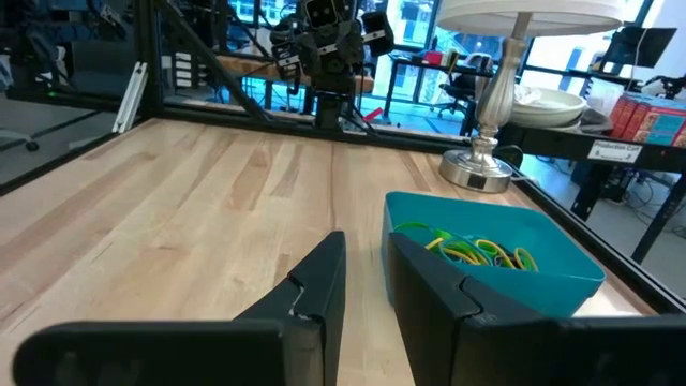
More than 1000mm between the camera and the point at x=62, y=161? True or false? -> False
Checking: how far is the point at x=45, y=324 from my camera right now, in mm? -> 254mm
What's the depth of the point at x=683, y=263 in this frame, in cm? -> 211.8cm
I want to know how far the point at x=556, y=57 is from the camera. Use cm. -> 423.4cm
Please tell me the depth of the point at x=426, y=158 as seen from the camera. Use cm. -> 72.9cm
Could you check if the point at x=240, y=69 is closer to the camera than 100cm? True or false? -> False
